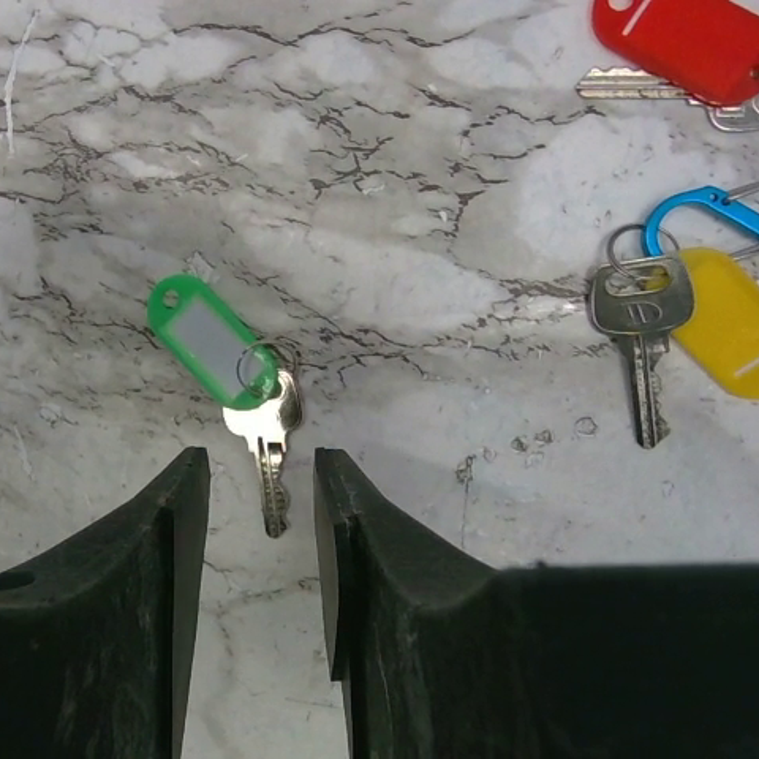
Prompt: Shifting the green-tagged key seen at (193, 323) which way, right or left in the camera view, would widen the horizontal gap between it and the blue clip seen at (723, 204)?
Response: left

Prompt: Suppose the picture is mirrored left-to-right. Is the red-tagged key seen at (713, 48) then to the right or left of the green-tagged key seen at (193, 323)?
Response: left

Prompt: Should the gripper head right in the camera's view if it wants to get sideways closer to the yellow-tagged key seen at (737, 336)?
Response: yes

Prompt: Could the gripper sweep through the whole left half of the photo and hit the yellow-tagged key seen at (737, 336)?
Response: no

